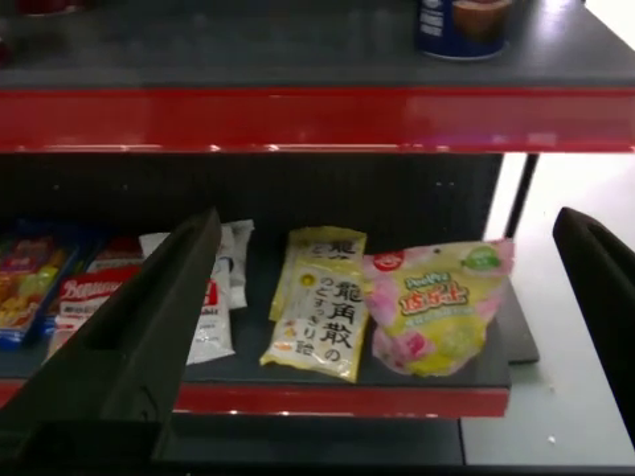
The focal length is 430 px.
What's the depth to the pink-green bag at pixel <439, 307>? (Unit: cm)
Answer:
Its depth is about 50.9 cm.
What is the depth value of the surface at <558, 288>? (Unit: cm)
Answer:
About 122.4 cm from the camera.
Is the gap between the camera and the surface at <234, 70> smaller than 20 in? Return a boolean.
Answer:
true
